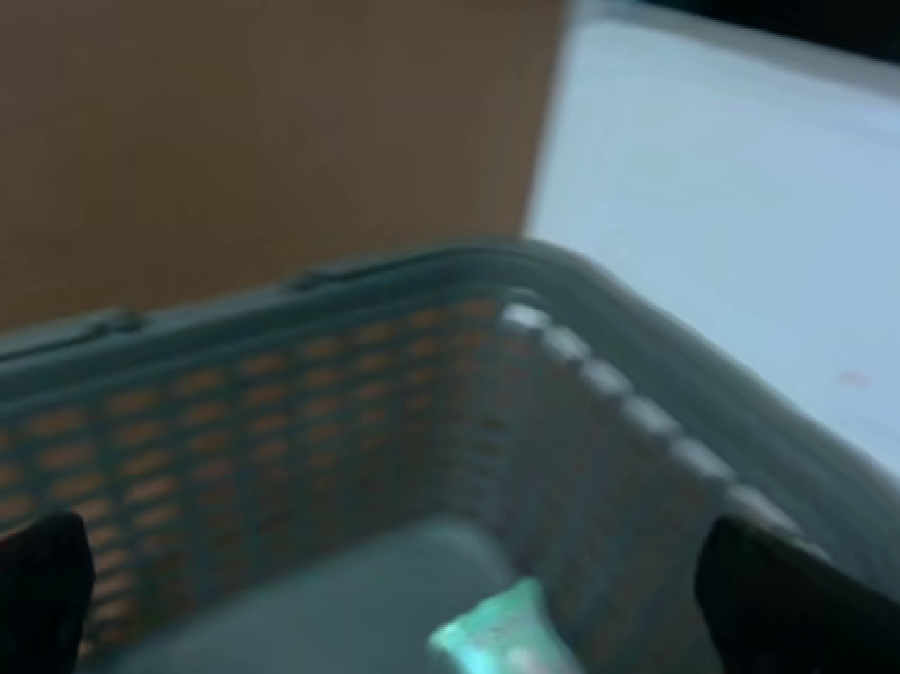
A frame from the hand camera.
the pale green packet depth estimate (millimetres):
424
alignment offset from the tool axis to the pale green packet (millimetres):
right by 74 and down by 304
